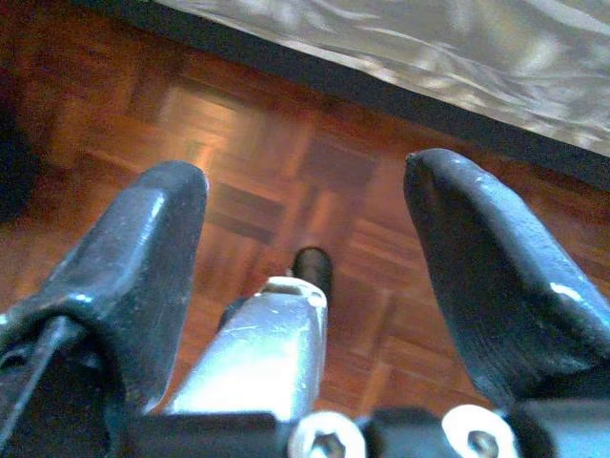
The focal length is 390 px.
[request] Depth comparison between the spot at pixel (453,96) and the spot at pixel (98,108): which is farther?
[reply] spot at pixel (98,108)
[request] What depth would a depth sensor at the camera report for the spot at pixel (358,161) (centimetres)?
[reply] 65.4
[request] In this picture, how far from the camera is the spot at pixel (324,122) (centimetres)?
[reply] 64.8
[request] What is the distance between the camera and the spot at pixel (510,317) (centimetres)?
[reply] 6.2
